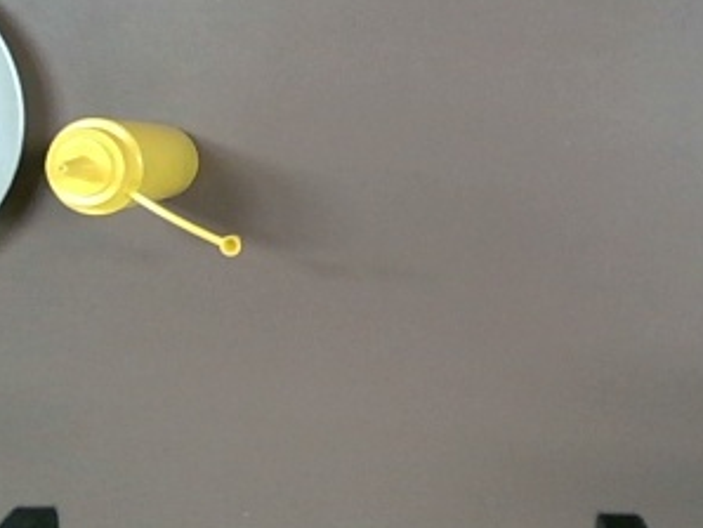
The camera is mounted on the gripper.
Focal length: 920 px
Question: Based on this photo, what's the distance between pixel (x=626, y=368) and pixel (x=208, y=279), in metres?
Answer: 0.279 m.

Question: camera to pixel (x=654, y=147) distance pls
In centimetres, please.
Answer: 57.5 cm.

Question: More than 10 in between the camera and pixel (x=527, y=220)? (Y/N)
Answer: Y.

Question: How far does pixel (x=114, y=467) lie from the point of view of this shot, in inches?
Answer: 24.5 in.

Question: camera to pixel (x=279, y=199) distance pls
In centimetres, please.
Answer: 58.9 cm.

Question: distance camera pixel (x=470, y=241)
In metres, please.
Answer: 0.588 m.

